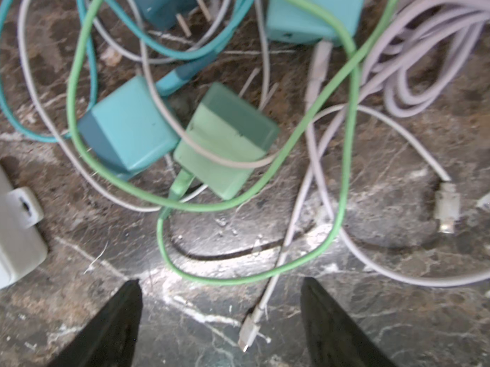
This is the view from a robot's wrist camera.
The gripper is lined up with the mint green plug at (226, 141) once it moves 0.002 meters right and 0.042 meters up.
Along the tool axis, the mint green plug at (226, 141) sits beyond the tool tip by 0.045 meters.
